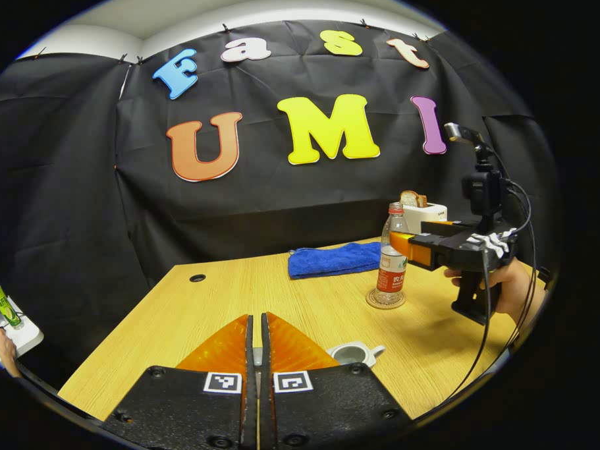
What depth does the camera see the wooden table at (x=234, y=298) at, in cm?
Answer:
46.3 centimeters.
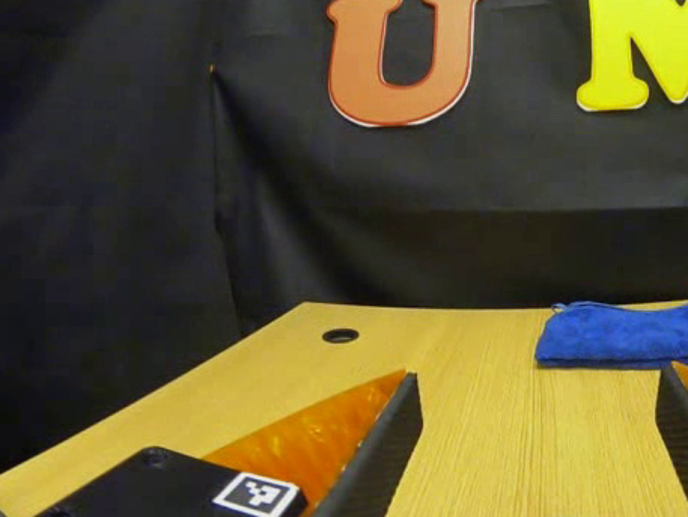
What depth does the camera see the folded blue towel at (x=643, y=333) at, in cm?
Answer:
47.8 centimeters.
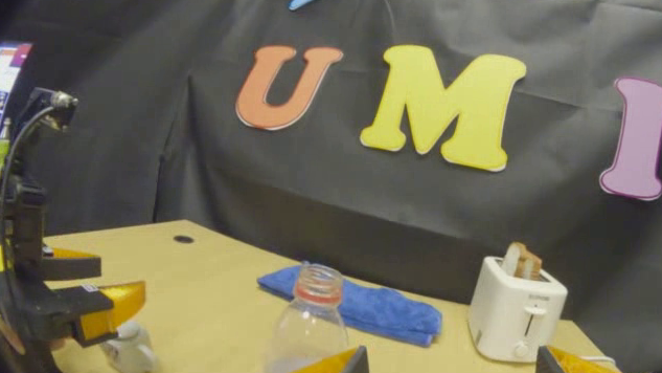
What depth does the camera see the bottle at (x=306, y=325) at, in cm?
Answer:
19.5 centimeters.
